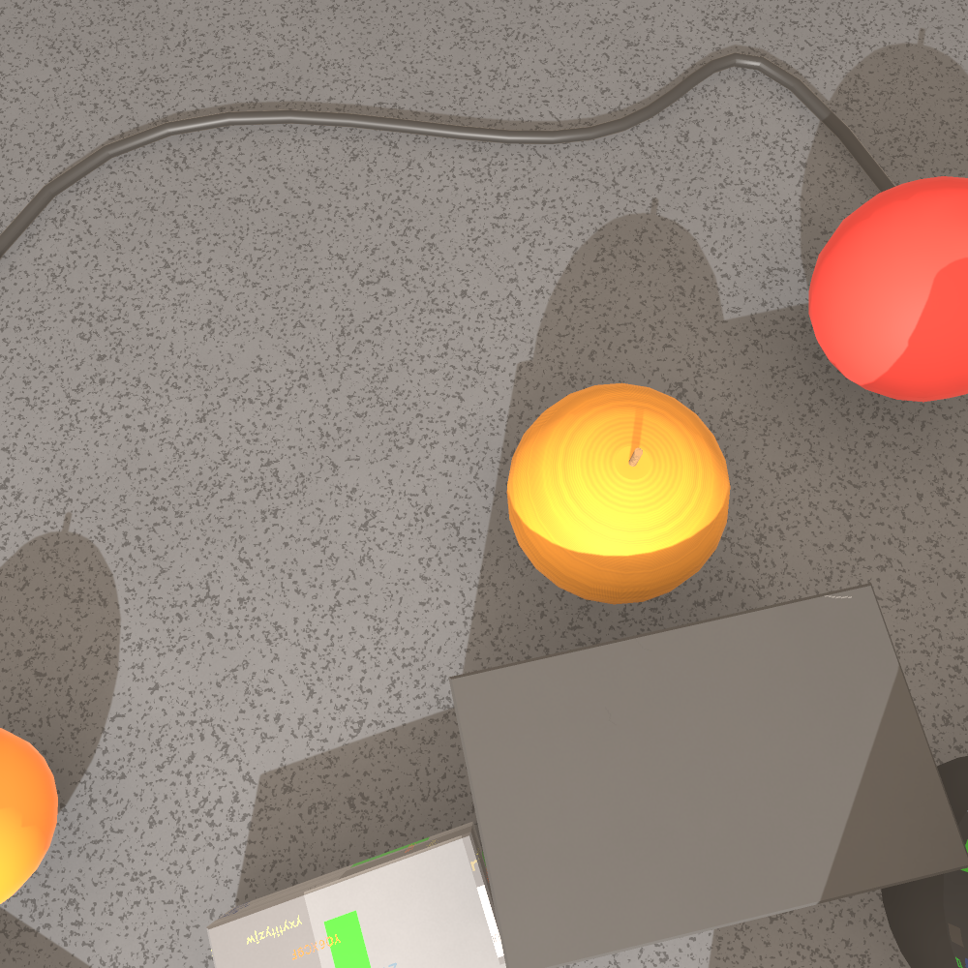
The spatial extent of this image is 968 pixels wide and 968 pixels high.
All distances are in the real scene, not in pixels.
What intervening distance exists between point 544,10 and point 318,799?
0.36m

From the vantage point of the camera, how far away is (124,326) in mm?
332

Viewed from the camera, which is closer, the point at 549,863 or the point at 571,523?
the point at 549,863

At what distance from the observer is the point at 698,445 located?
24.8cm

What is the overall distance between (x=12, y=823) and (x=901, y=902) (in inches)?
10.96

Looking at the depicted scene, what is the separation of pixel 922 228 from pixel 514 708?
0.664 ft

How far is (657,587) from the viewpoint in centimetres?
25.3

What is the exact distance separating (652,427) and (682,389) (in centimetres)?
8.3

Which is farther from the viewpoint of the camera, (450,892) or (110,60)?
(110,60)

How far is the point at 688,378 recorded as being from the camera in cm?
32.2

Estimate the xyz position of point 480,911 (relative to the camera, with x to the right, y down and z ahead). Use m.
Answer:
(-0.001, 0.131, 0.243)

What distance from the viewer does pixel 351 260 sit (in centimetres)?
33.9

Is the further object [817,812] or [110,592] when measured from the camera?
[110,592]

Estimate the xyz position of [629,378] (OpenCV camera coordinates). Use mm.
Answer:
(59, -43, 322)

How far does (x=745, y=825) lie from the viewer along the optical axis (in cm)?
20.5

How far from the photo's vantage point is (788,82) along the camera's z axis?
1.171 ft

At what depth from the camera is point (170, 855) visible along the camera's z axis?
275 millimetres
